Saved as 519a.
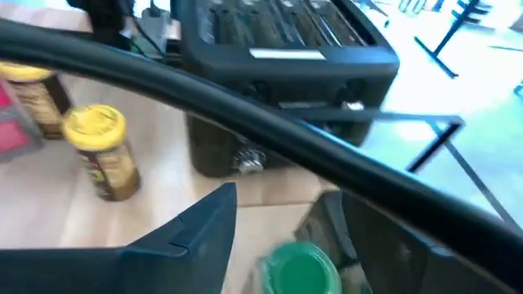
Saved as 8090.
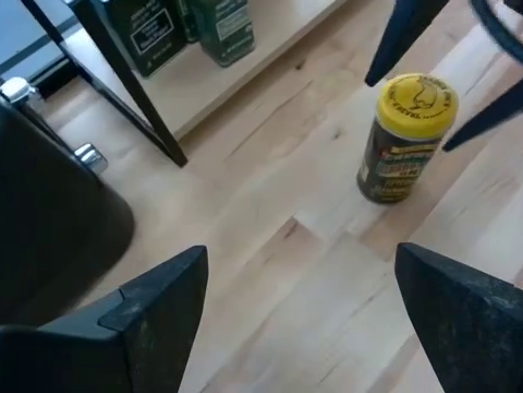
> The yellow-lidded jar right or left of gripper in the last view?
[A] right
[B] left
[A] right
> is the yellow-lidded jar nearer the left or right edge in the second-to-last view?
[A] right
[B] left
[B] left
